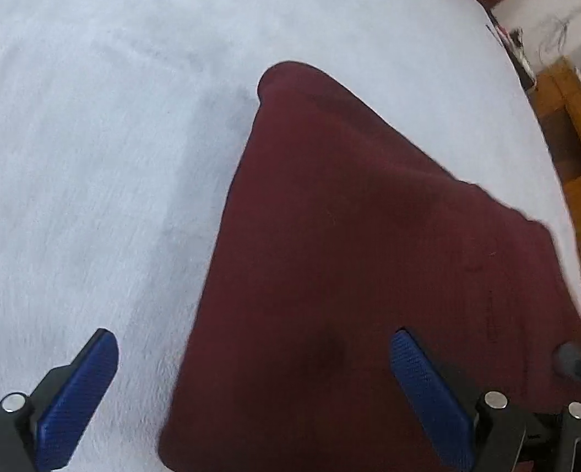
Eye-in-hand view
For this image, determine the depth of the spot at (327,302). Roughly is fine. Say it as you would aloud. one hundred forty millimetres
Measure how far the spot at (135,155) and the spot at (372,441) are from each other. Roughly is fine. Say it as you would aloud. one hundred seventy millimetres
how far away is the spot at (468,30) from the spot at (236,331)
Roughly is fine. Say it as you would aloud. one thousand fourteen millimetres
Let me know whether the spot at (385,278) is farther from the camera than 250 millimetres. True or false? false
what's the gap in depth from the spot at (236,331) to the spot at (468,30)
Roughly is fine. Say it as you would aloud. six hundred one millimetres
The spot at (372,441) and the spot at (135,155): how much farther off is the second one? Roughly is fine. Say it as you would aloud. thirty millimetres
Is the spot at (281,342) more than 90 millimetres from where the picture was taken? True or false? true
